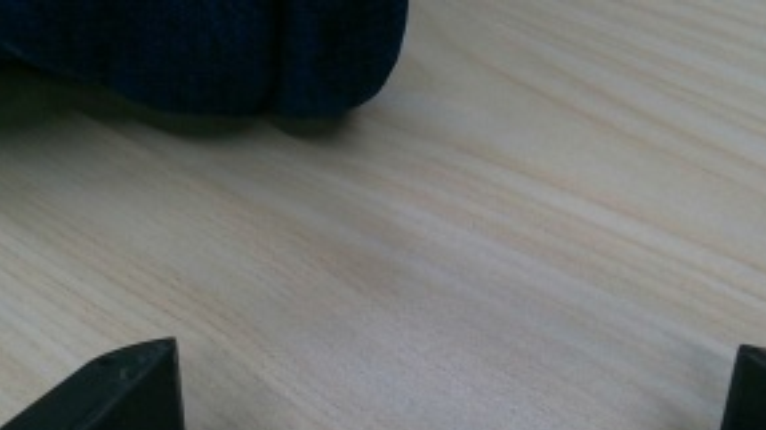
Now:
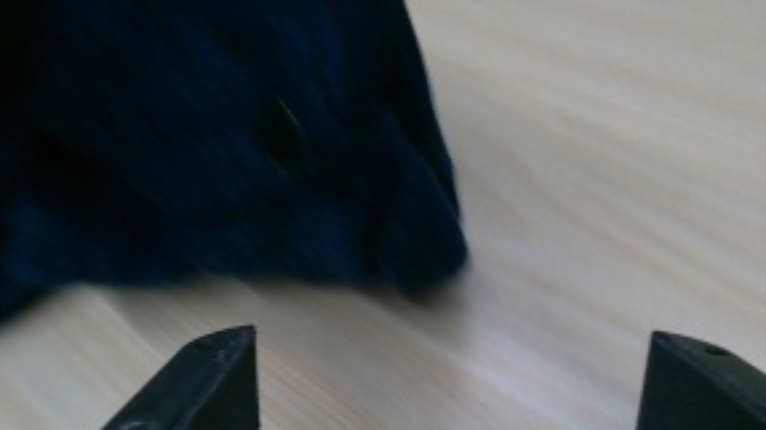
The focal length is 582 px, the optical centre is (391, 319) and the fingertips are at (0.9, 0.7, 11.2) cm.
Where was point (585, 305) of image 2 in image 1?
[512, 165]
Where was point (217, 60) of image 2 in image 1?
out of view
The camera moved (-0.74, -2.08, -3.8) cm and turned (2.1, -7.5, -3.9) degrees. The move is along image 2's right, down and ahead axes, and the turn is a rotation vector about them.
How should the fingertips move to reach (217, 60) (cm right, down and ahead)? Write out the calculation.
Same point in image 1: out of view, so can't triangulate
Depth by eye ≈ 12.9 cm
Right of the camera = (x − centre x) × depth / focal length = (217 − 391) × 12.9 / 582 = -3.9 cm
Down from the camera = (y − centre y) × depth / focal length = (60 − 319) × 12.9 / 582 = -5.7 cm
Offset = (right, down, depth) − fingertips = (-3.9, -5.7, 12.9) − (0.9, 0.7, 11.2) = (-4.8, -6.4, 1.7) cm
Between the fingers? no
